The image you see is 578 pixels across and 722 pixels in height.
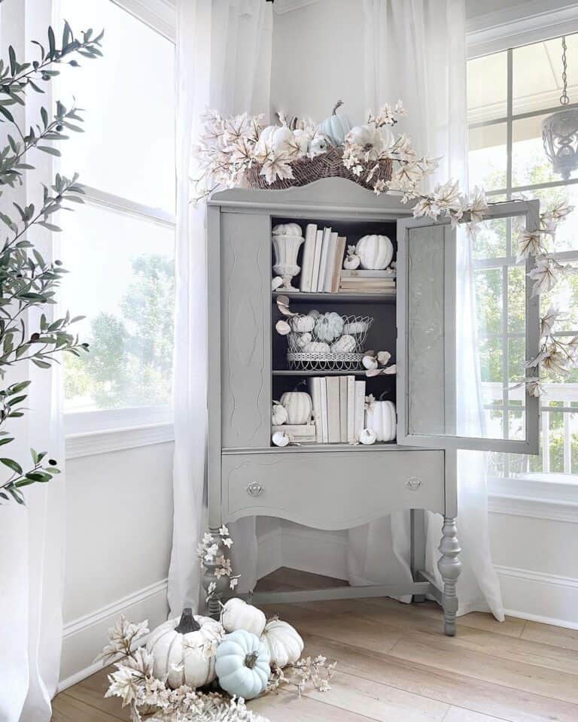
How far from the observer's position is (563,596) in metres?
2.21

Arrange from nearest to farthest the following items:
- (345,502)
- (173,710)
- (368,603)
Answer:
(173,710) → (345,502) → (368,603)

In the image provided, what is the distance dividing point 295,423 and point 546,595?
4.07ft

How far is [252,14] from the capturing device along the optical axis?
239 centimetres

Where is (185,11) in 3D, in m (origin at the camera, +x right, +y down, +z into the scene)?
(-0.39, -1.32, 2.12)

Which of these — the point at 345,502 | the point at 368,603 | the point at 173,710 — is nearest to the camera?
the point at 173,710

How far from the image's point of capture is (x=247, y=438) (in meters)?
1.98

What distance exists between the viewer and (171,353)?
224cm

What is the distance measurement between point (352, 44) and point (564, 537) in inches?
92.4

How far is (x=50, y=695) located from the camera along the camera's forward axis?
1.62 meters

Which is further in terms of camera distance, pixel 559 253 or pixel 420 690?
pixel 559 253

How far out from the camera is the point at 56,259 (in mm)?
1623

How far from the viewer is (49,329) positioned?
1.13 m

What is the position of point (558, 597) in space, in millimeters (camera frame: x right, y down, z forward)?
(1064, 936, 2221)

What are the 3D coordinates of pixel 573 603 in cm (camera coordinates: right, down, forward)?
(111, 95, 219)

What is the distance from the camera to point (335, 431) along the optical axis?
2.10 meters

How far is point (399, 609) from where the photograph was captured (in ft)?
7.64

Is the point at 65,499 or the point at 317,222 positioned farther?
the point at 317,222

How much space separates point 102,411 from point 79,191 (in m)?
0.95

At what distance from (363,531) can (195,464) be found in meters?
0.89

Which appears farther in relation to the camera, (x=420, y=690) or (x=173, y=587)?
(x=173, y=587)

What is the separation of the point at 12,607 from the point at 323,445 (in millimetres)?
1085

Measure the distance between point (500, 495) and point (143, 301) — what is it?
5.41 ft
